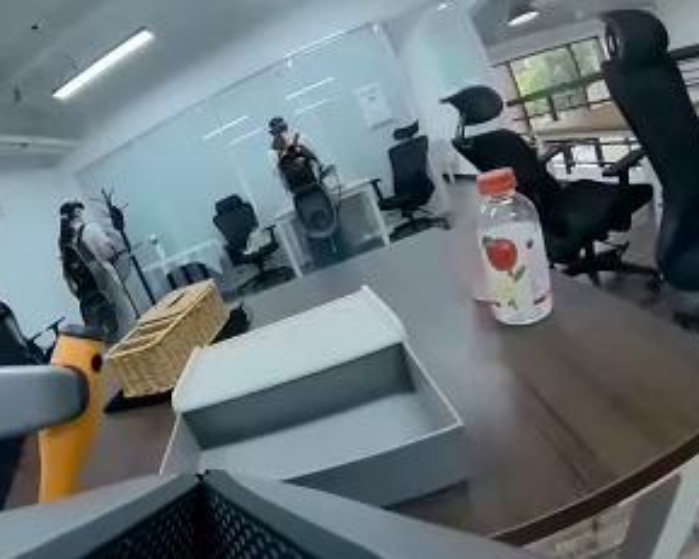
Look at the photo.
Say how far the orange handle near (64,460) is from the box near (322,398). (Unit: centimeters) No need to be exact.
27 cm.
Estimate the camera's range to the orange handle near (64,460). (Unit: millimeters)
108 mm.
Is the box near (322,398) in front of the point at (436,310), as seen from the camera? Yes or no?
Yes.
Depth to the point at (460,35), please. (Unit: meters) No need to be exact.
4.12 m.
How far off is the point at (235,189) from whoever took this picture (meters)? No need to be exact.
4.09 m.
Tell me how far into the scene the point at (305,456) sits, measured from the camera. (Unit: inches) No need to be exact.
13 in.
